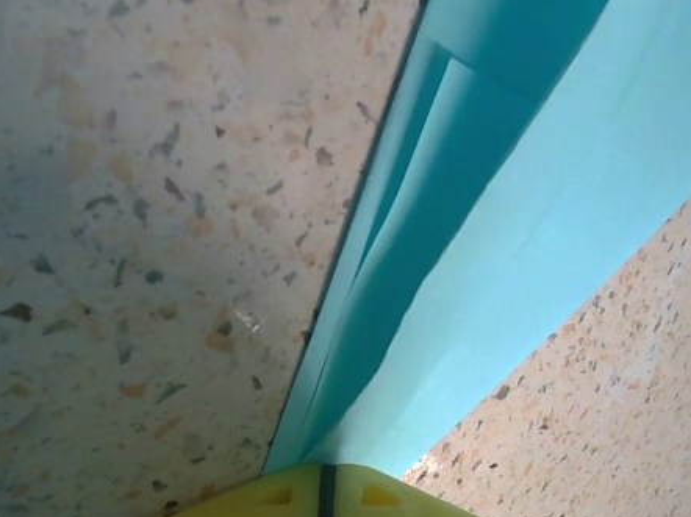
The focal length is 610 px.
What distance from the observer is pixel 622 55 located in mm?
104

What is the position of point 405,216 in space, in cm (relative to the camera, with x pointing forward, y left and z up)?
(8.5, -0.8, 0.6)

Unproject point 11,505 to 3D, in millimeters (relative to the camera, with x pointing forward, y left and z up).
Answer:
(62, 35, -26)

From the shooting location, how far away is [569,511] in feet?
0.543

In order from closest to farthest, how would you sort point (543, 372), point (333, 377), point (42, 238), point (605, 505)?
point (42, 238)
point (333, 377)
point (543, 372)
point (605, 505)

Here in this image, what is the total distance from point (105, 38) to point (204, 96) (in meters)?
0.011

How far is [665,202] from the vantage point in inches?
5.33

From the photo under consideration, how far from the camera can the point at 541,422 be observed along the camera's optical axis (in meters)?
0.135

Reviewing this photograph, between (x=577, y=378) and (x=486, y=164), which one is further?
(x=577, y=378)

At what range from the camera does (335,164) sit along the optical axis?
0.074m

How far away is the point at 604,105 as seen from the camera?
0.105m

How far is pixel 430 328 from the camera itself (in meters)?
0.097

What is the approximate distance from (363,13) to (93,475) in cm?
6.1

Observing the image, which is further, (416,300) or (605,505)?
(605,505)

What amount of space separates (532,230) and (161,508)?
7.2cm

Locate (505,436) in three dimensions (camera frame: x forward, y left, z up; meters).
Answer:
(0.127, -0.033, -0.037)

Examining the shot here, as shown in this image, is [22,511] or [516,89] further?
[516,89]

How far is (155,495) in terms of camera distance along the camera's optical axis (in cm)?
7.4

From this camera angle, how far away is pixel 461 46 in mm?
81

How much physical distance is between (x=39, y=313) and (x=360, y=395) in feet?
0.163

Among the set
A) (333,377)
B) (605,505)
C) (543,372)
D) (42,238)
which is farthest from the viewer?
(605,505)

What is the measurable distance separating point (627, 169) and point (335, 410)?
0.243 feet
